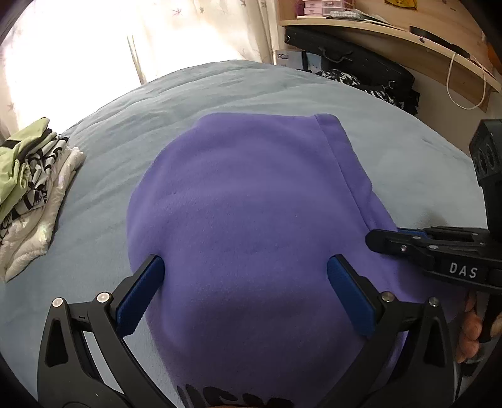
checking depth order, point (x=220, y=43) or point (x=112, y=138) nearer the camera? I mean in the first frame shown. Point (x=112, y=138).
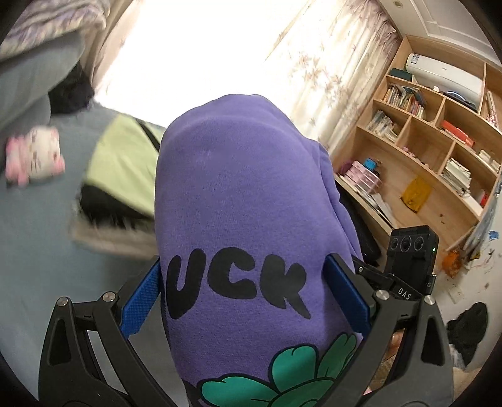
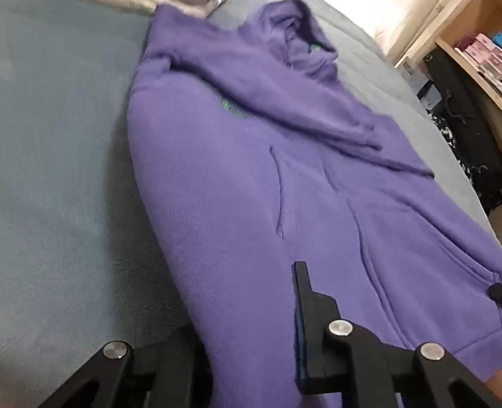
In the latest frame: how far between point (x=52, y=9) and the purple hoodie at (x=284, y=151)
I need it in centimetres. 42.9 cm.
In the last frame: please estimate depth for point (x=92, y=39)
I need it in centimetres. 33.0 cm.
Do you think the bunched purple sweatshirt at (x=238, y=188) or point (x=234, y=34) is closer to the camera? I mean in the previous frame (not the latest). The bunched purple sweatshirt at (x=238, y=188).
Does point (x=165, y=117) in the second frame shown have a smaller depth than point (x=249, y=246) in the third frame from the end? Nope.
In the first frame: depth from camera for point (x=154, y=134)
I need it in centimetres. 38.5 cm.
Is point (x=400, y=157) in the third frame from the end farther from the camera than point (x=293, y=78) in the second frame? Nope.
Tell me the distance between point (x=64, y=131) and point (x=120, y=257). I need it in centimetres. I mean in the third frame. 13.6 cm.
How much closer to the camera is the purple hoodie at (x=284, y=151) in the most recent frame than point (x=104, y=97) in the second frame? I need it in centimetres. 66.6 cm.
